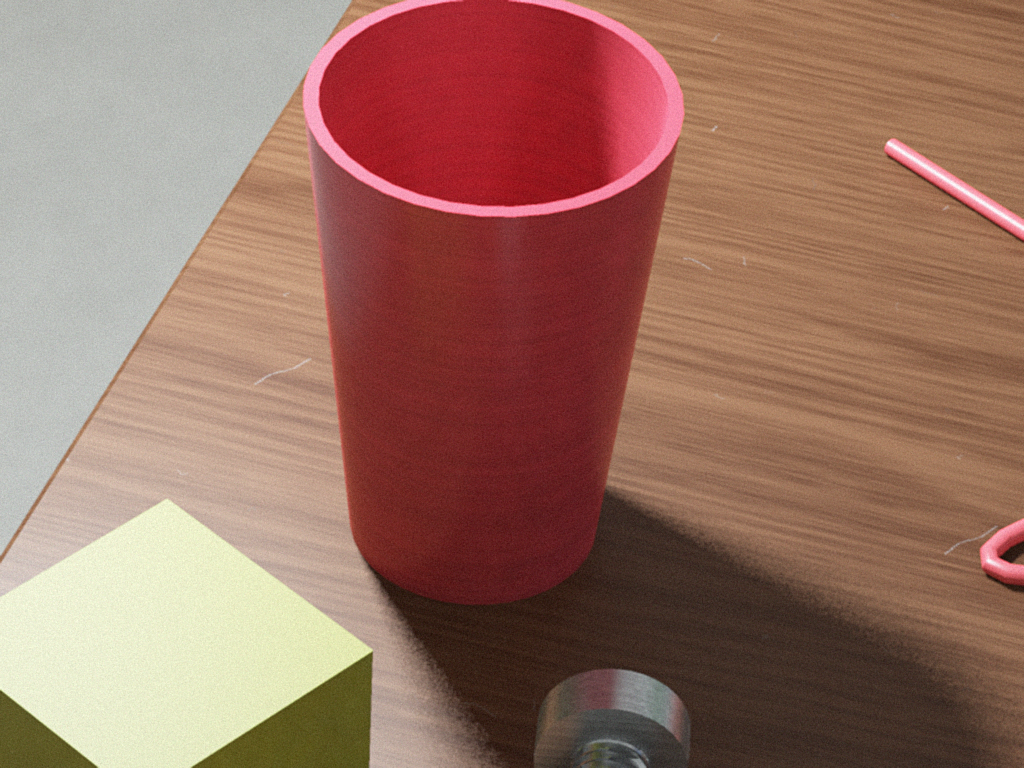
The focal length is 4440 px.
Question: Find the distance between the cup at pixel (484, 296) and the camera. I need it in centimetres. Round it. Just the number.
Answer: 87

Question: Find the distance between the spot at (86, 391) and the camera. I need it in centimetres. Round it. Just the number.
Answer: 207

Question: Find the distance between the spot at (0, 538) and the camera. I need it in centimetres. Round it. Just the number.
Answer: 199

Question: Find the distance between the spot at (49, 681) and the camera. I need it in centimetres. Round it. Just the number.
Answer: 82

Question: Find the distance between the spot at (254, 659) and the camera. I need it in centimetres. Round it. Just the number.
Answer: 83

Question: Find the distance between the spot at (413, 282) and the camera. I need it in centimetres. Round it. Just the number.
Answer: 87

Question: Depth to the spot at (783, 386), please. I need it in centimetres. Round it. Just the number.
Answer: 99

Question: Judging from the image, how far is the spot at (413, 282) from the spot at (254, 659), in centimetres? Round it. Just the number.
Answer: 9

